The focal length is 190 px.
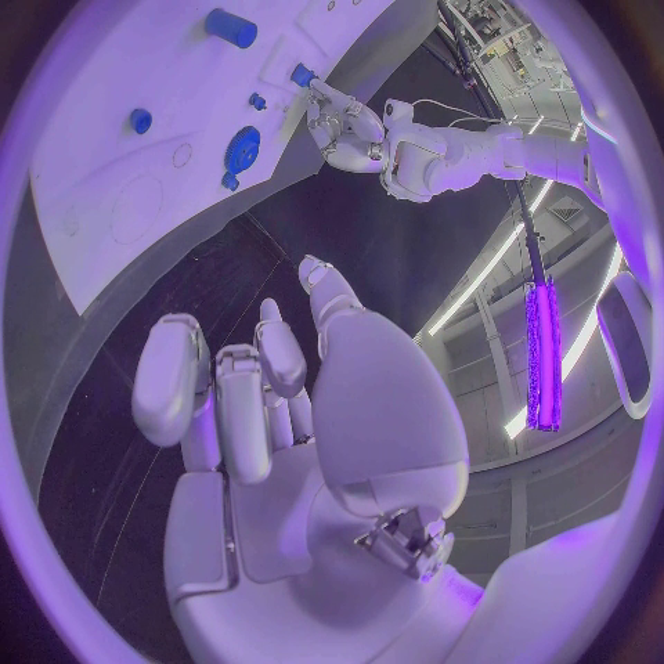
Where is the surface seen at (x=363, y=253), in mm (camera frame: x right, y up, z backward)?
(216, 366, -1064)

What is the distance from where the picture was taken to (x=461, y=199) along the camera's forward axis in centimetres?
89.6

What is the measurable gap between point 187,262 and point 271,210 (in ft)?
1.597

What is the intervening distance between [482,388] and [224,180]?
10.458ft

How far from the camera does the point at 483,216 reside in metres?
0.934

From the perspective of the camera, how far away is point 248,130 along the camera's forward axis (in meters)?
0.176

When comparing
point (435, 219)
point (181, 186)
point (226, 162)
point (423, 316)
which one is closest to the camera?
point (181, 186)

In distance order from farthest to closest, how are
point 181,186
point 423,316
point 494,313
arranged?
point 494,313, point 423,316, point 181,186

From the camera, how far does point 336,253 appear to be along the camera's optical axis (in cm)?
104.3

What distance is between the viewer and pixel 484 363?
2157 mm

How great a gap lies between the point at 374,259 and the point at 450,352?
2245 millimetres

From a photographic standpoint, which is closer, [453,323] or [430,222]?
[430,222]

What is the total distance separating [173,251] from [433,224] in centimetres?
125.9

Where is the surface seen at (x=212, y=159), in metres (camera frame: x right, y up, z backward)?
(-0.140, 0.168, -0.166)

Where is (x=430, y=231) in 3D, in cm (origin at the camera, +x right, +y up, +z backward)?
(65.3, 49.8, -100.5)

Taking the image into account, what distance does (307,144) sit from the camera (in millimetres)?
391

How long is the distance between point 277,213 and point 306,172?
38.6 cm

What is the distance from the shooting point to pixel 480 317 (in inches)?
87.17

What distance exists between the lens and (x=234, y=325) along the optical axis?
0.748 m

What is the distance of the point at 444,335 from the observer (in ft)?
8.179

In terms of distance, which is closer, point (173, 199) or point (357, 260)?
point (173, 199)

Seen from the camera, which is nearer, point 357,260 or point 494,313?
point 357,260

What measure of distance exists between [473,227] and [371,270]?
797 millimetres
